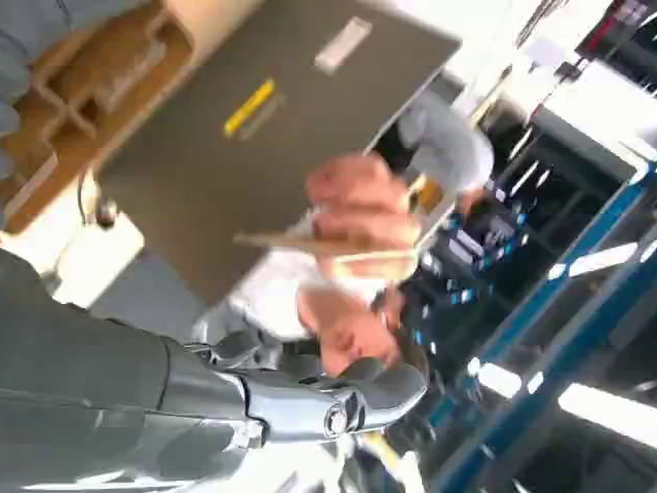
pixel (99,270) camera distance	684 mm
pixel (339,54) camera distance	454 mm
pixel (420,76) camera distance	414 mm
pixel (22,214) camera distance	298 mm
